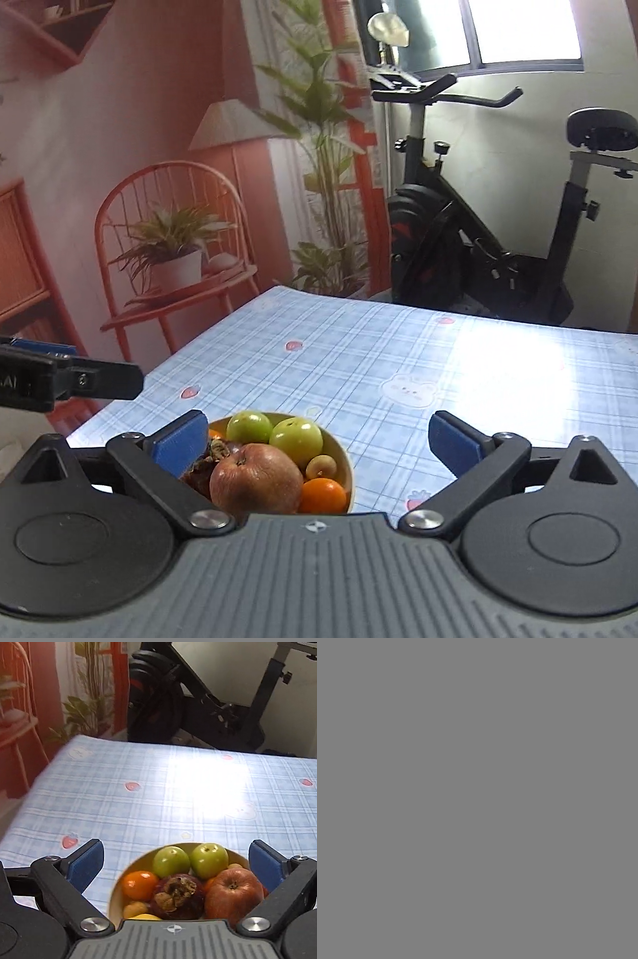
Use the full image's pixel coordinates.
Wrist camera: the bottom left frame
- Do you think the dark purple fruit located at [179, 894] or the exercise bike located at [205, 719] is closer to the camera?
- The dark purple fruit.
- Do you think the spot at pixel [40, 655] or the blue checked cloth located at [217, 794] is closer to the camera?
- The blue checked cloth located at [217, 794].
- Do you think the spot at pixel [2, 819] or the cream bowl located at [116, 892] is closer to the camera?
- The cream bowl located at [116, 892].
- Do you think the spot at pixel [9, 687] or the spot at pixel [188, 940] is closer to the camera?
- The spot at pixel [188, 940].
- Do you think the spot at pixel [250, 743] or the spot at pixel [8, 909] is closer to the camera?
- The spot at pixel [8, 909].
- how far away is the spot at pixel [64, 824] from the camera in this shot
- 370 millimetres.
